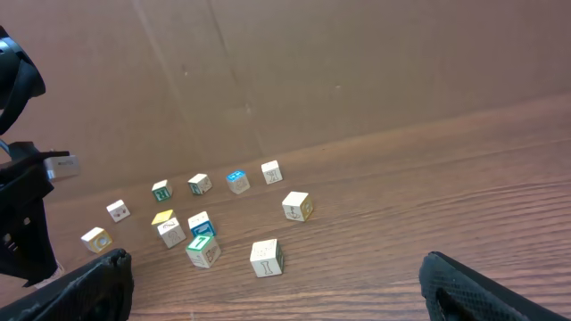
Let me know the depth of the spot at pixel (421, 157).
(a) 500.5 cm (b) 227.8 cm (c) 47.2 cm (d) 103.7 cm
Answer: (c) 47.2 cm
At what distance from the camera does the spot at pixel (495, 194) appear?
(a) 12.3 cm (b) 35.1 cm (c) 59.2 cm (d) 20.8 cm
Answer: (b) 35.1 cm
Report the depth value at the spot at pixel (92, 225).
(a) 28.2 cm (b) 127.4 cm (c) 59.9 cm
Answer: (c) 59.9 cm
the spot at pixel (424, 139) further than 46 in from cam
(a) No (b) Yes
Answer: (a) No
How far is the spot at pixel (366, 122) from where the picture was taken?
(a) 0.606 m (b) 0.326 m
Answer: (a) 0.606 m
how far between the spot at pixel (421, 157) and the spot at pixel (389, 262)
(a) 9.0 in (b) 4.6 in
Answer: (a) 9.0 in
